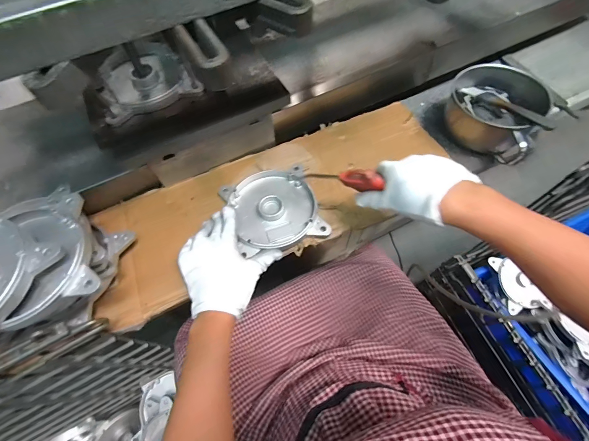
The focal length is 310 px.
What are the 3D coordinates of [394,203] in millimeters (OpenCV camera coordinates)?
(118, -21, 365)

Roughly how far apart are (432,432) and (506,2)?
868 mm

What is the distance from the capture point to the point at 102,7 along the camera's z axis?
9.82 inches

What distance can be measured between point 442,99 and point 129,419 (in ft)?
3.345

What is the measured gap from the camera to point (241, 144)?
21.05 inches

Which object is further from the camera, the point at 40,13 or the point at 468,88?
the point at 468,88

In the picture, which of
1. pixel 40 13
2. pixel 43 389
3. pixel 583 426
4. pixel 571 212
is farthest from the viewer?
pixel 571 212

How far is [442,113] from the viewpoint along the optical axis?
591 mm

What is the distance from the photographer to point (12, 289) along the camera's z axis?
1.027 ft

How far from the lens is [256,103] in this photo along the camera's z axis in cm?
49.3

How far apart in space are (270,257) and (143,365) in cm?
37.9

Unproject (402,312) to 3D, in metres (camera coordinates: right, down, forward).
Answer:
(0.189, 0.161, 0.539)

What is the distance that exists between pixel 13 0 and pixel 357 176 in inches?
13.83

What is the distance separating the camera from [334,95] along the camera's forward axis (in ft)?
2.000

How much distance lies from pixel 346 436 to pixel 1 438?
1.844ft

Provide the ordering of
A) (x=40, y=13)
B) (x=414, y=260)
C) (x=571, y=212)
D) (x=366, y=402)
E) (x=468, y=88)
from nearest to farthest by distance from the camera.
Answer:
(x=40, y=13) < (x=366, y=402) < (x=468, y=88) < (x=571, y=212) < (x=414, y=260)

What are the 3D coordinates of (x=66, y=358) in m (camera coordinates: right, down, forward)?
(-0.309, 0.187, 0.415)

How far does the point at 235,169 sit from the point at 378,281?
1.135 feet

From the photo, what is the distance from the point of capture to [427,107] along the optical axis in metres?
0.600

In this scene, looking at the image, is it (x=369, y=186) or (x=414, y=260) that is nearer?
(x=369, y=186)

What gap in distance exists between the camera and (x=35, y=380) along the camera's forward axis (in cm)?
41.1

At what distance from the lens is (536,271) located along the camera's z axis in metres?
0.310
